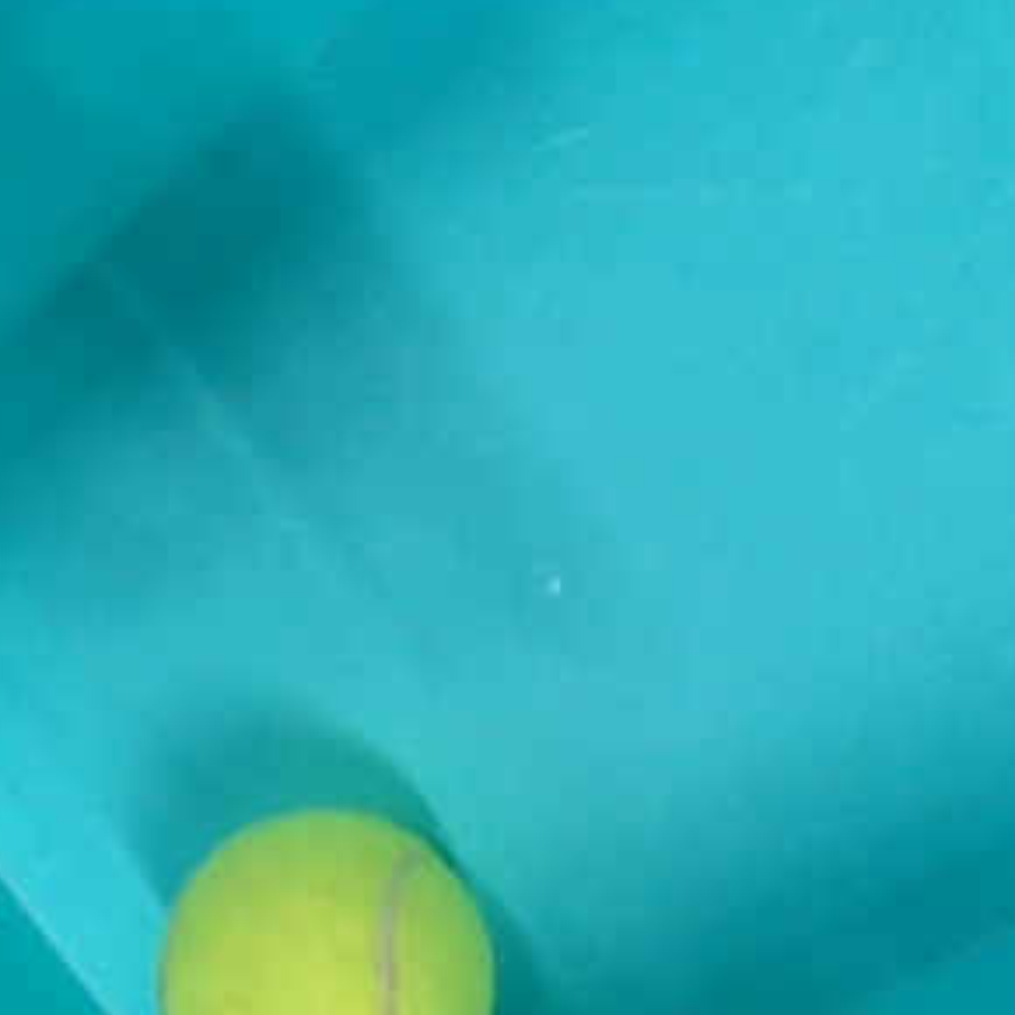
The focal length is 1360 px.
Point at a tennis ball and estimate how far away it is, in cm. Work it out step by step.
Location: (323, 981)
Edges: (159, 983), (495, 983)
Size in the image = 495 - 159 = 336 px
Real size ≈ 6.5 cm
Depth = focal length × real size / size in the image = 1360 × 6.5 / 336 = 26.3 cm
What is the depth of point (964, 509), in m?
0.24
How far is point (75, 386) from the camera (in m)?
0.28
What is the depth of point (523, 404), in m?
0.26
